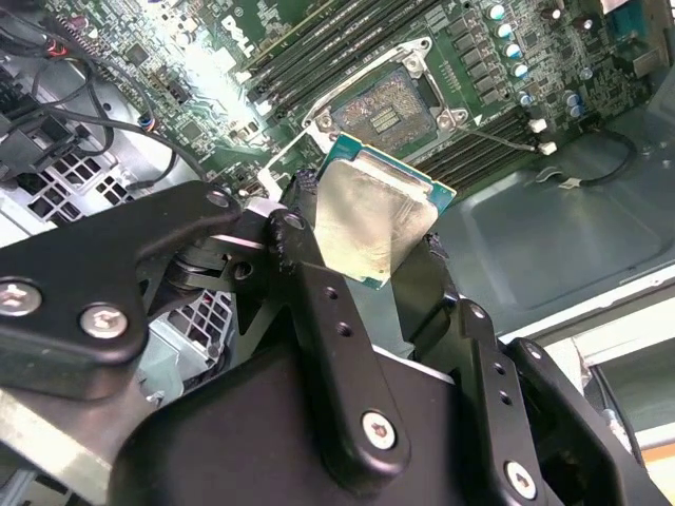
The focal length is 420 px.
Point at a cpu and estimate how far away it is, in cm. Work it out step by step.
Pixel: (374, 215)
Opposite edges: (317, 189), (418, 241)
Size in the image = sqrt((418 - 317)^2 + (241 - 189)^2) = 114 px
Actual size: about 4.0 cm
Distance = focal length * actual size / size in the image = 420 * 4.0 / 114 = 14.7 cm
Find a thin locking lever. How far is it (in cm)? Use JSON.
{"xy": [506, 143], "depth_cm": 30.3}
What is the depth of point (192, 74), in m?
0.283
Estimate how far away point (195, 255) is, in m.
0.103
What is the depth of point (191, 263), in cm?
10.4
